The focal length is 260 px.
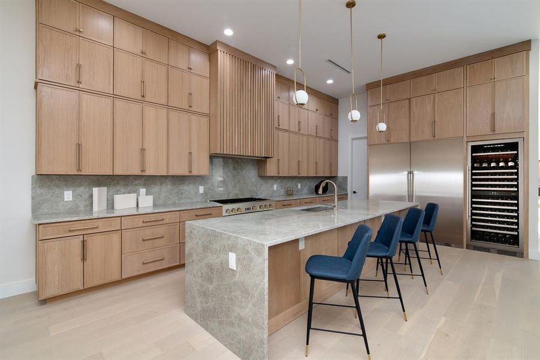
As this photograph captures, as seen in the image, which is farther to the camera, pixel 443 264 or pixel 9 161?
pixel 443 264

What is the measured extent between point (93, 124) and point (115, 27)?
121cm

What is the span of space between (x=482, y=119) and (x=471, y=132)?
25 centimetres

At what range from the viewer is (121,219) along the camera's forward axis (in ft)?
9.82

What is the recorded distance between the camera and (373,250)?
244 cm

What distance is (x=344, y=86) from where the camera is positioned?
5926 millimetres

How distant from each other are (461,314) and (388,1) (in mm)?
3360

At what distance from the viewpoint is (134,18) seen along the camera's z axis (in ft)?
10.8

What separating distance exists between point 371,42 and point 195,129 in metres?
2.96

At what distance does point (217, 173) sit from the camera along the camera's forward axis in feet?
15.2

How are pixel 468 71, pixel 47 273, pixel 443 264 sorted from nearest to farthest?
pixel 47 273 → pixel 443 264 → pixel 468 71

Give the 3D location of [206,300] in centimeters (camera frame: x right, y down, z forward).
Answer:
(-53, 100, 218)

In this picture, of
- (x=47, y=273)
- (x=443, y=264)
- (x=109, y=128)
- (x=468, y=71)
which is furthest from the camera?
(x=468, y=71)

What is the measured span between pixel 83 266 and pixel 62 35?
2.44m

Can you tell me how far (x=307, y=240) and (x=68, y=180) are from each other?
2.88 metres

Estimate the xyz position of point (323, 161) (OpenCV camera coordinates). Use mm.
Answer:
(1309, -463, 6461)

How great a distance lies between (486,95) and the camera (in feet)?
14.3

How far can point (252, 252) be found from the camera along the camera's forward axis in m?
1.78

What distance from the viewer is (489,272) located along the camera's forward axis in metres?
3.47

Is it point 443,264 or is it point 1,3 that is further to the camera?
point 443,264

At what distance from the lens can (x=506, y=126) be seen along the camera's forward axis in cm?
416

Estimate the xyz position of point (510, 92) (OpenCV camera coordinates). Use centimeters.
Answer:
(378, -137, 413)

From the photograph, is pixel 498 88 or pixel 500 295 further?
pixel 498 88
